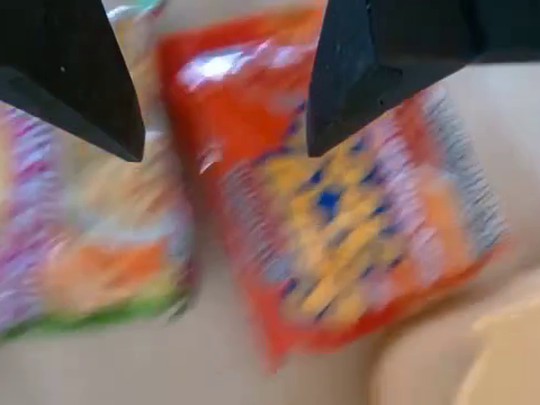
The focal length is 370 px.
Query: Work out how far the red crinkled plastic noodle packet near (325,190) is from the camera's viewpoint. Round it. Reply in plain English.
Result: The red crinkled plastic noodle packet near (325,190) appears at a camera distance of 15 centimetres.
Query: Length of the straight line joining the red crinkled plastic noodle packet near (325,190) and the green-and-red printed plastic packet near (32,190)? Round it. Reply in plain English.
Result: The distance of the red crinkled plastic noodle packet near (325,190) from the green-and-red printed plastic packet near (32,190) is about 11 centimetres.
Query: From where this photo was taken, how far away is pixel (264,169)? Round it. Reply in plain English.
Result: The distance from the camera to pixel (264,169) comes out to 14 centimetres.
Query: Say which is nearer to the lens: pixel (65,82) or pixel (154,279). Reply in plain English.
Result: Measured from the camera, the closer of pixel (65,82) and pixel (154,279) is pixel (65,82).
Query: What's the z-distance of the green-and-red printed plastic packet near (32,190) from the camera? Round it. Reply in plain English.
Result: Measured from the camera, the green-and-red printed plastic packet near (32,190) is 13 centimetres away.
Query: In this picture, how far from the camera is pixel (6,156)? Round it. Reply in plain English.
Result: Pixel (6,156) has a depth from the camera of 13 centimetres.
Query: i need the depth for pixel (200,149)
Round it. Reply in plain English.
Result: Along the camera's viewing axis, pixel (200,149) is 15 centimetres out.
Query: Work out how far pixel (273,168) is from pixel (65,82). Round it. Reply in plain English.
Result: Pixel (273,168) and pixel (65,82) are 9 centimetres apart.
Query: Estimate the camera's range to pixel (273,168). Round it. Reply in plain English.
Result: The depth of pixel (273,168) is 14 centimetres.
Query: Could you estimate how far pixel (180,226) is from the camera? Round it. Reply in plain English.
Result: The camera is separated from pixel (180,226) by 14 centimetres.
